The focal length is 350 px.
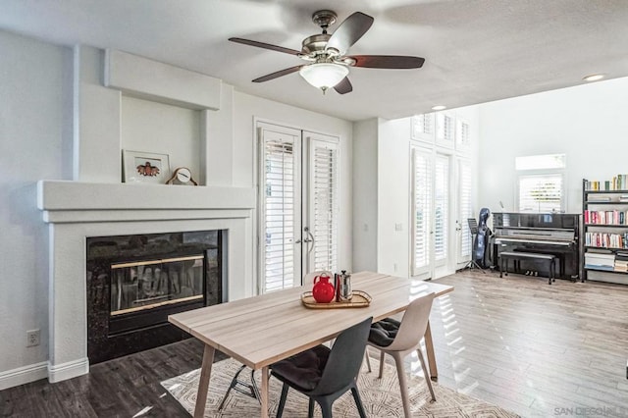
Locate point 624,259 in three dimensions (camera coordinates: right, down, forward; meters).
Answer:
(5.22, 0.85, 5.92)

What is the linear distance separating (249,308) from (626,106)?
24.1 ft

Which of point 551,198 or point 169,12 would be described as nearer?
point 169,12

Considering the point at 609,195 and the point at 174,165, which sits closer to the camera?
the point at 174,165

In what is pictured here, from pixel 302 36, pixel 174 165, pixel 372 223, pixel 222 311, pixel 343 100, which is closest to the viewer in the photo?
pixel 222 311

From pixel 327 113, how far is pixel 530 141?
4737 mm

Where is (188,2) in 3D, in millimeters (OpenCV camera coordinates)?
(-775, -1279, 2184)

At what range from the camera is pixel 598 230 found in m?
6.35

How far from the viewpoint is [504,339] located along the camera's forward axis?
3.56m

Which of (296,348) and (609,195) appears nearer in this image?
(296,348)

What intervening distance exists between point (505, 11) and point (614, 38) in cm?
107

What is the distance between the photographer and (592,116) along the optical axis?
21.0 ft

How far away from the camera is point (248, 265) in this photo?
4.09 m

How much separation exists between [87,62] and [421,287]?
3.22m

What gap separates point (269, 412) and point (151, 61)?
9.75 ft

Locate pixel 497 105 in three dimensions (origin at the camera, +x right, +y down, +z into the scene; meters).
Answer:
(3.93, -2.21, 7.54)

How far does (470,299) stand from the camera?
507 centimetres

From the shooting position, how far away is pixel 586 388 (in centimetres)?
262

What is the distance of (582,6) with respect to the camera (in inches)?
86.9

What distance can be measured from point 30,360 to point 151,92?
7.70 feet

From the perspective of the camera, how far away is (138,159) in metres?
3.22

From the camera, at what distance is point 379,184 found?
5.14m

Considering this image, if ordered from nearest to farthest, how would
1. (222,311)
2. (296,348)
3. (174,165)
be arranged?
1. (296,348)
2. (222,311)
3. (174,165)
